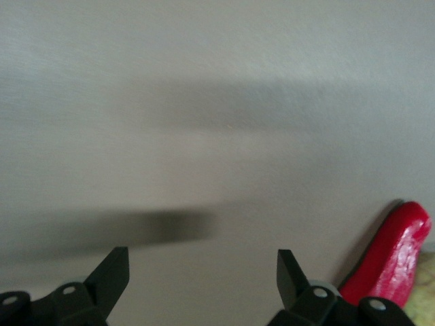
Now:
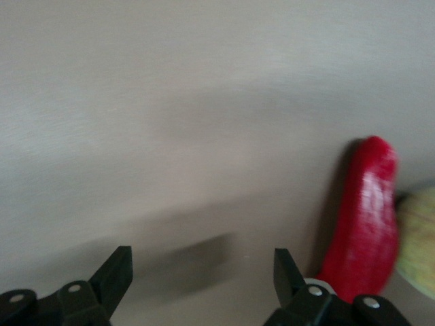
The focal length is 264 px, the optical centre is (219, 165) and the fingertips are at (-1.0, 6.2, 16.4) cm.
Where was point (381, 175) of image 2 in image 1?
[413, 236]
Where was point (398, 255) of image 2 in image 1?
[408, 300]
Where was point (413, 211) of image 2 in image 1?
[427, 270]
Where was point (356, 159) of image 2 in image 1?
[394, 216]
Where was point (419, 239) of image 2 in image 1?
[427, 292]
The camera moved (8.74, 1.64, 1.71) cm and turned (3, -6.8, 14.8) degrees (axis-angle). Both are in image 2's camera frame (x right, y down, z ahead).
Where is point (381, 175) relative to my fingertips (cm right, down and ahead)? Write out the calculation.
Same point in image 1: (413, 236)
Lens distortion: small
Corrected for the turn = (413, 236) rotated by (-3, 6.8, -14.8) degrees = (484, 197)
Disparity in x = 484 - 381 = 103 px
Pixels from centre = 484 - 219 = 265 px
Depth = (focal length * move right - pixels from centre * move ahead) / disparity = (264 * 8.74 - 265 * 1.71) / 103 = (2307.36 - 453.15) / 103 = 1854.21 / 103 = 18.0 cm
Right of the camera = (x - centre x) * depth / focal length = (381 - 219) * 18.0 / 264 = 11.0 cm
Down from the camera = (y - centre y) * depth / focal length = (175 - 165) * 18.0 / 264 = 0.7 cm
Offset = (right, down, depth) - fingertips = (11.0, 0.7, 18.0) - (-1.0, 6.2, 16.4) = (12.0, -5.5, 1.6) cm
Between the fingers? no
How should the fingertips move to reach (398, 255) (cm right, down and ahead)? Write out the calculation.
Same point in image 1: (408, 300)
Lens distortion: small
Corrected for the turn = (408, 300) rotated by (-3, 6.8, -14.8) degrees = (501, 269)
Disparity in x = 501 - 398 = 103 px
Pixels from centre = 501 - 219 = 282 px
Depth = (focal length * move right - pixels from centre * move ahead) / disparity = (264 * 8.74 - 282 * 1.71) / 103 = (2307.36 - 482.22) / 103 = 1825.14 / 103 = 17.7 cm
Right of the camera = (x - centre x) * depth / focal length = (398 - 219) * 17.7 / 264 = 12.0 cm
Down from the camera = (y - centre y) * depth / focal length = (255 - 165) * 17.7 / 264 = 6.0 cm
Offset = (right, down, depth) - fingertips = (12.0, 6.0, 17.7) - (-1.0, 6.2, 16.4) = (13.0, -0.2, 1.3) cm
Between the fingers? no
